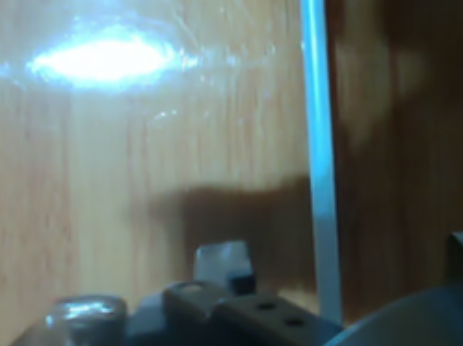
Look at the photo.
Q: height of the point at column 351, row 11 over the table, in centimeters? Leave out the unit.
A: 0.0
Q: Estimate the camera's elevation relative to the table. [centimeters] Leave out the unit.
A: 26.2
